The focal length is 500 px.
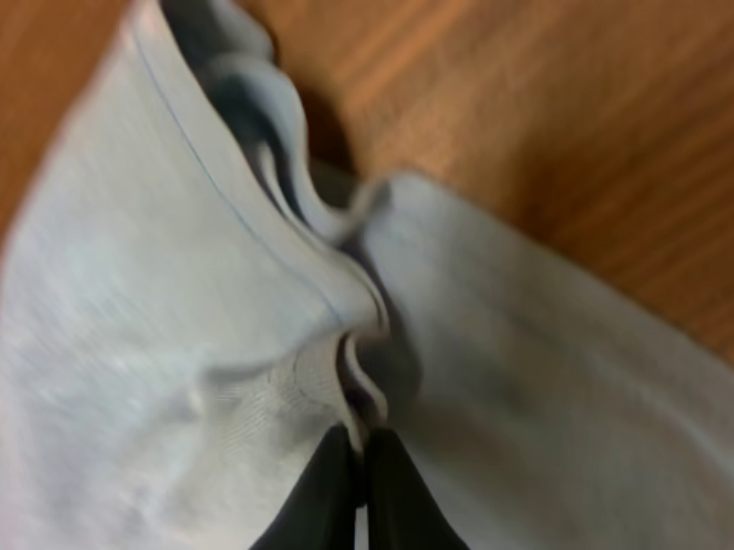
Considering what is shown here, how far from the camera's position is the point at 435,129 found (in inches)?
4.02

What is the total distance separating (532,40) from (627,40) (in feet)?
0.05

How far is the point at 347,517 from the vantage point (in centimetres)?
6.8

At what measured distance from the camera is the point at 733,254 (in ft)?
0.29

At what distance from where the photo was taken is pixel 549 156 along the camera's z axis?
0.10 meters

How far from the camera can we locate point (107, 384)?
0.13m

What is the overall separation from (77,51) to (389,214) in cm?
9.5

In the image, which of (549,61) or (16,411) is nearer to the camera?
(549,61)

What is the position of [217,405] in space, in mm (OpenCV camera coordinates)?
(-36, 31, 118)

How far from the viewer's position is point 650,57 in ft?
0.29

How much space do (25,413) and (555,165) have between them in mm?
149

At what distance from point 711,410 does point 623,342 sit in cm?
1.9

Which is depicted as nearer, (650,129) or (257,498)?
(650,129)

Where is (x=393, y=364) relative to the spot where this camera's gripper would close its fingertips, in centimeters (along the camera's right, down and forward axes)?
(0.7, -1.5, 1.3)

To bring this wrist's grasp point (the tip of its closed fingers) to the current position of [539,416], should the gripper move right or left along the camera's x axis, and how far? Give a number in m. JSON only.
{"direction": "right", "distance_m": 0.036}

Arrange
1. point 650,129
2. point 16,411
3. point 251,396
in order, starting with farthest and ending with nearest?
point 16,411 → point 251,396 → point 650,129

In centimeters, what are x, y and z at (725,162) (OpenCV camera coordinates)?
(6.3, -2.0, 8.8)

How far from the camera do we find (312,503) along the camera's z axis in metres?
0.06

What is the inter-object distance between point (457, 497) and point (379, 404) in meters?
0.03

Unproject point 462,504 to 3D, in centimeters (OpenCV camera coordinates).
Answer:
(2.1, 5.0, 10.7)

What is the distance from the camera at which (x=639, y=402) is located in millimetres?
94

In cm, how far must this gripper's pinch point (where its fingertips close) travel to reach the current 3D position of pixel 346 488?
2.5

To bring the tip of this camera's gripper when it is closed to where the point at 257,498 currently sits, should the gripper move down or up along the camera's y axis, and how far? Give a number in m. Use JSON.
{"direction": "down", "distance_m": 0.018}

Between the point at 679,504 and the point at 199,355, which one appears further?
the point at 199,355

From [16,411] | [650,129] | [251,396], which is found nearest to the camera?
[650,129]

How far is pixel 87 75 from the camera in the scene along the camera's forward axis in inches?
5.00
